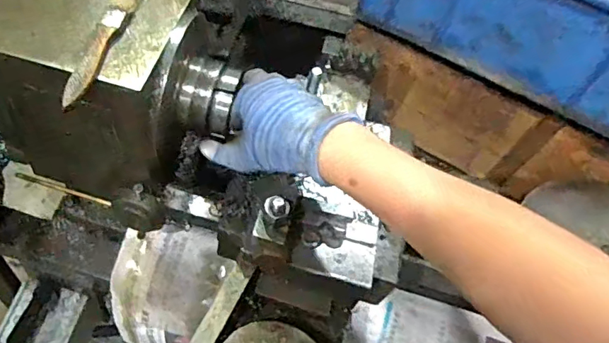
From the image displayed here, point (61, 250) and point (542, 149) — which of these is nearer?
point (61, 250)

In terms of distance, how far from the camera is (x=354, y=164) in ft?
1.20

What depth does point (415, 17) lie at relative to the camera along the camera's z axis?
0.63 metres

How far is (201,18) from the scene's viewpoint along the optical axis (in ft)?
2.20

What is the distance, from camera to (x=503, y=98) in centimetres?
65.1

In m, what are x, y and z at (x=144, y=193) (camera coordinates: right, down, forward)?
(-0.168, 0.024, 0.507)

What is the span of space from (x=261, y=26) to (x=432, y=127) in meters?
0.84

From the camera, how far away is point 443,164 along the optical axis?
77.4cm

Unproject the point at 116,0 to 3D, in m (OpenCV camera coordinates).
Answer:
(-0.167, -0.151, 0.416)

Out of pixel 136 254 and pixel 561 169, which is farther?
pixel 561 169

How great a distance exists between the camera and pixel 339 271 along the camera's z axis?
44.4 centimetres

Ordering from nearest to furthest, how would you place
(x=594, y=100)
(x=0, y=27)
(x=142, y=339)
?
(x=0, y=27) → (x=594, y=100) → (x=142, y=339)

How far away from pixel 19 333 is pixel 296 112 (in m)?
0.45

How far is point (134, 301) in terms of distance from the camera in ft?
1.98

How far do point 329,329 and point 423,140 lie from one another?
0.37 metres

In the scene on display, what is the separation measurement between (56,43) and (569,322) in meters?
0.40

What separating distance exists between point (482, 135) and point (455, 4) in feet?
0.62

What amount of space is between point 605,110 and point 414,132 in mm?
227

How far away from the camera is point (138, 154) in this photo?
45.6 centimetres

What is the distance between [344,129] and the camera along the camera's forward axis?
0.38 meters

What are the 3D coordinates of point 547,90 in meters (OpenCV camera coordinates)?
(0.263, -0.092, 0.614)

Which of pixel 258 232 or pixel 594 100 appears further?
pixel 594 100

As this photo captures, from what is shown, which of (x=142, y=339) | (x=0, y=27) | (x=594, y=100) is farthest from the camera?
(x=142, y=339)
